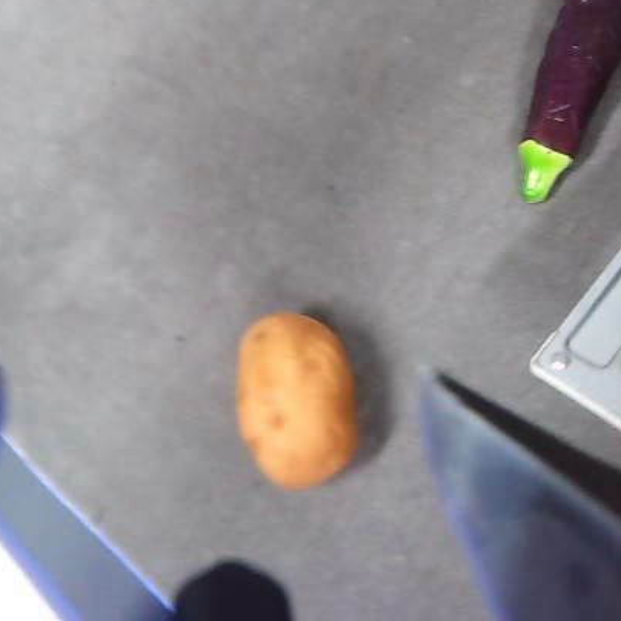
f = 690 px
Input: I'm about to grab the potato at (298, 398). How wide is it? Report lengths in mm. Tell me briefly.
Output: The true width of the potato at (298, 398) is 62 mm.
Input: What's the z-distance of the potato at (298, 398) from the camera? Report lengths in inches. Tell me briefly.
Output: Measured from the camera, the potato at (298, 398) is 13.5 in away.
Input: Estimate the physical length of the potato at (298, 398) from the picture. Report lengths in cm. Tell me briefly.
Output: The object referred to as the potato at (298, 398) is roughly 9.0 cm long.
